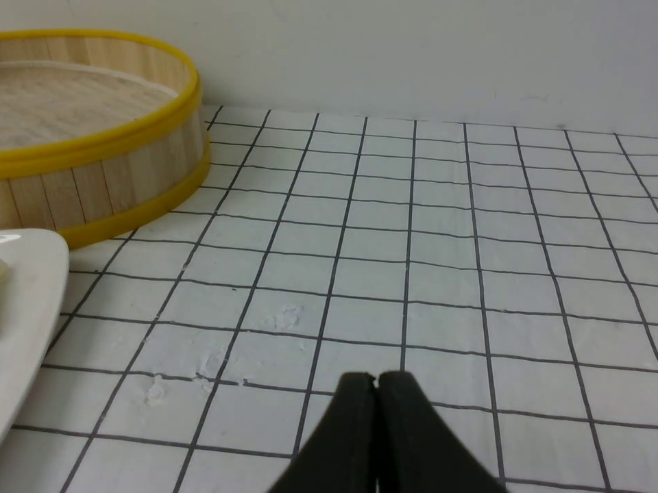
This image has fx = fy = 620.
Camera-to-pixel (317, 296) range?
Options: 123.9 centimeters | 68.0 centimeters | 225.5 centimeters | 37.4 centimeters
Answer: 37.4 centimeters
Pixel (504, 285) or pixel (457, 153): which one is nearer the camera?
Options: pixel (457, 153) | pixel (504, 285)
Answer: pixel (504, 285)
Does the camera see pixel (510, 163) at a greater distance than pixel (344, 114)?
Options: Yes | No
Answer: No
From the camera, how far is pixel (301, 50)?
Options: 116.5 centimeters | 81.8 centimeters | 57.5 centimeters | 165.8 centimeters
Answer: 57.5 centimeters
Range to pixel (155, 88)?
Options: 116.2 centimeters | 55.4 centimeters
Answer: 55.4 centimeters
